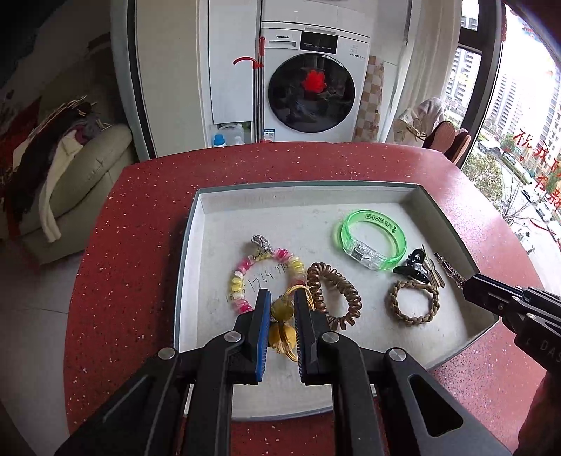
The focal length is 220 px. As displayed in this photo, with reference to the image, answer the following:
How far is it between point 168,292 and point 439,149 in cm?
106.4

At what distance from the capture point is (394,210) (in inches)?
10.31

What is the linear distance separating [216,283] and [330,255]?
4.38 inches

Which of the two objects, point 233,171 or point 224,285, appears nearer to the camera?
point 224,285

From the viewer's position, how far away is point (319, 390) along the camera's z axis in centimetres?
13.0

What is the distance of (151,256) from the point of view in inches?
7.97

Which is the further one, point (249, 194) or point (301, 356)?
point (249, 194)

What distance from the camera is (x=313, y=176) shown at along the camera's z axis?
30.3 cm

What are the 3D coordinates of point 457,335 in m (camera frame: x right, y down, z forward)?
(0.179, 0.098, 0.152)

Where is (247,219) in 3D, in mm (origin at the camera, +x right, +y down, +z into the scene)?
(-39, -23, 235)

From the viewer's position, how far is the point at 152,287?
0.592ft

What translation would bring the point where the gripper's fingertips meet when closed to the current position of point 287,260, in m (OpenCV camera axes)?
(0.004, -0.017, 0.063)

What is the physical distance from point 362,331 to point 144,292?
20.2cm

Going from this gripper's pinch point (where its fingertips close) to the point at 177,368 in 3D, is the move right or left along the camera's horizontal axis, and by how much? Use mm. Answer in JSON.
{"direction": "left", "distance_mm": 38}

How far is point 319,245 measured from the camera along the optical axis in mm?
216

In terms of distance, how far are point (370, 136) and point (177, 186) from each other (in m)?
1.389

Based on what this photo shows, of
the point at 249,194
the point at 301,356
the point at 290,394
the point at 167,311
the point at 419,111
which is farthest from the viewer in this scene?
the point at 419,111

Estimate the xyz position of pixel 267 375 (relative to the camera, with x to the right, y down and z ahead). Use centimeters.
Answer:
(-1.2, 9.9, 13.7)

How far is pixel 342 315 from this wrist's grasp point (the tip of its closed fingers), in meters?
0.070

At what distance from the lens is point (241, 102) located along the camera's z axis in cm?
100.8

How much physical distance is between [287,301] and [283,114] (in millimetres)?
1197

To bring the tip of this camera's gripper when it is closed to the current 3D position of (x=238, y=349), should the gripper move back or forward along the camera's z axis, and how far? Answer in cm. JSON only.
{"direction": "back", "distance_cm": 5.4}

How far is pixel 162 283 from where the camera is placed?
18.4cm

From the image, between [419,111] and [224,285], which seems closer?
[224,285]

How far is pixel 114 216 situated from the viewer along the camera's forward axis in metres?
0.238

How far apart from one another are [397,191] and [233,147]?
277mm

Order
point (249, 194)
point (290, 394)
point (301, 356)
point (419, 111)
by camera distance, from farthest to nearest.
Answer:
point (419, 111) → point (249, 194) → point (290, 394) → point (301, 356)
